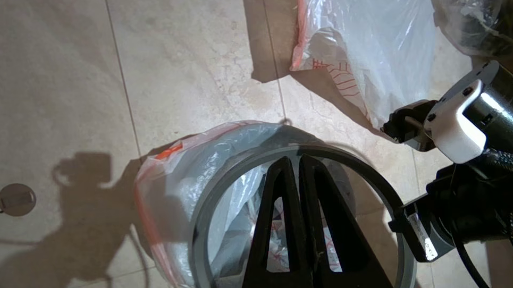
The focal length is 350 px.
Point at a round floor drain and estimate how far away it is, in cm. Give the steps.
Position in the image: (17, 196)
Edges: (17, 183), (17, 216)
Size in pixels = 216 − 183 = 33 px
True size ≈ 5.9 cm
Depth = focal length × true size ÷ size in pixels = 350 × 5.9 ÷ 33 = 62.6 cm
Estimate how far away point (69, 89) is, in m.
0.649
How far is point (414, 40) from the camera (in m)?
0.635
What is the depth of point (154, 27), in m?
0.683
